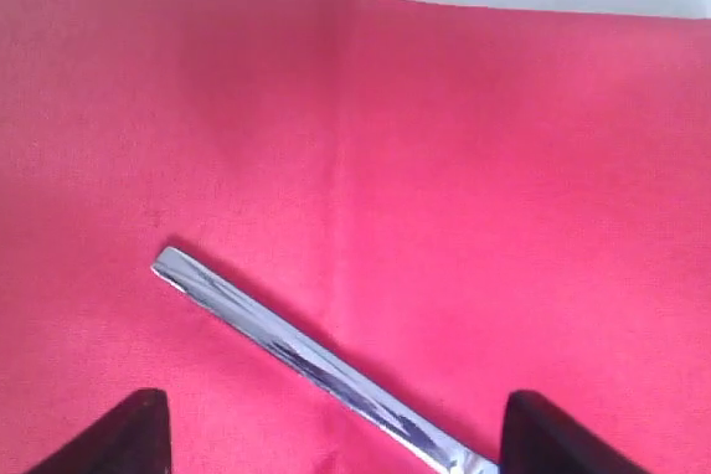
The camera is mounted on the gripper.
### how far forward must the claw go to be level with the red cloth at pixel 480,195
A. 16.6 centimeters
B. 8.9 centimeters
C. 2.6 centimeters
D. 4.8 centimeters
B

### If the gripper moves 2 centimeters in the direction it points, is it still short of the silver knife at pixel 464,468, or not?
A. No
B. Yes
B

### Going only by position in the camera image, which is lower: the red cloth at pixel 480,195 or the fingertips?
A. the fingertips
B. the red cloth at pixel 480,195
A

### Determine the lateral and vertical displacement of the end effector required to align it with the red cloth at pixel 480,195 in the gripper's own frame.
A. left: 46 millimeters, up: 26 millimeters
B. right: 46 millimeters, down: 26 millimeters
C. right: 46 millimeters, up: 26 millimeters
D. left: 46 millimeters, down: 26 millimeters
C

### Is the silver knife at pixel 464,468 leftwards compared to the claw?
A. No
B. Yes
A

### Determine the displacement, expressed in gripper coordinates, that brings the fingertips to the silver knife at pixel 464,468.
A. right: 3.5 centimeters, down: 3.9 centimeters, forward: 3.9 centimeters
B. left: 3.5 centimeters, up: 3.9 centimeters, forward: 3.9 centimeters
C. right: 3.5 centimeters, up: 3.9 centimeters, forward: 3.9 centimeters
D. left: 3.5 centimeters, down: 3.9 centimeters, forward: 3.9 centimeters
A

